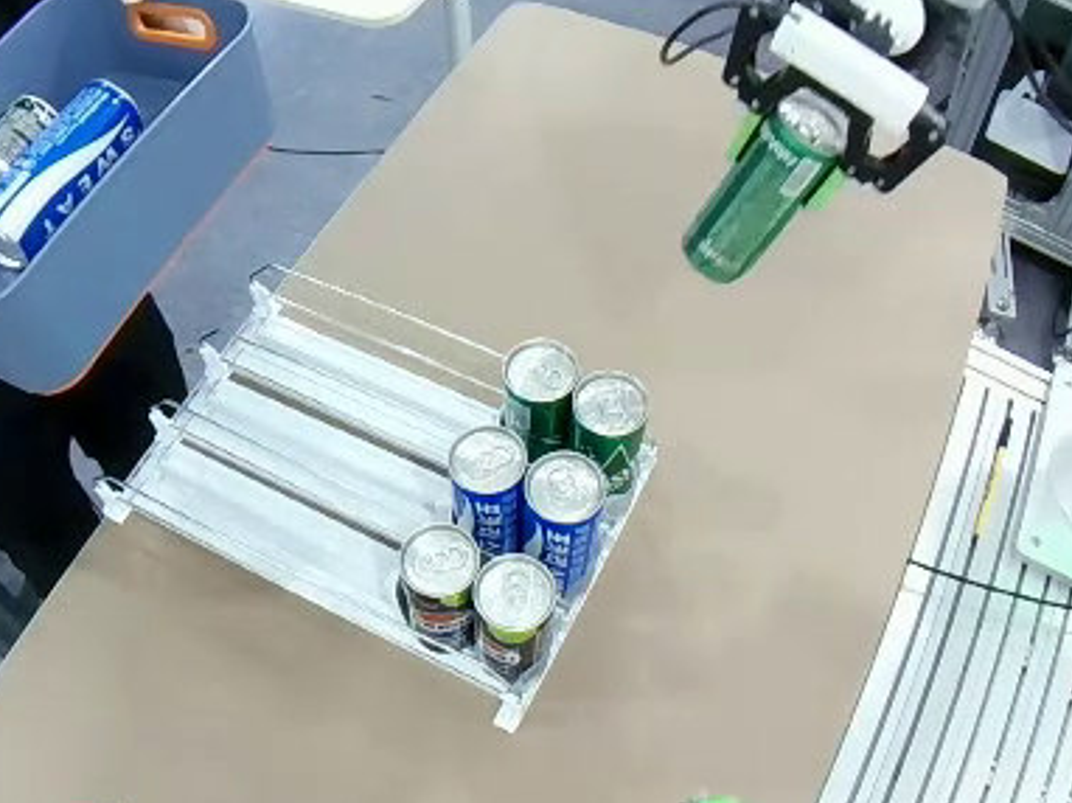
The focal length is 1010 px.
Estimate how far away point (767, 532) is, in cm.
75.9
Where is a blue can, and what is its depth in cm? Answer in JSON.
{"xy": [49, 181], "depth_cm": 59.5}
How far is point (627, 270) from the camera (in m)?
0.880
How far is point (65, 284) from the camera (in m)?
0.564
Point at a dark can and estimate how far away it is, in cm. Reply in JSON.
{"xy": [514, 588], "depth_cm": 62.3}
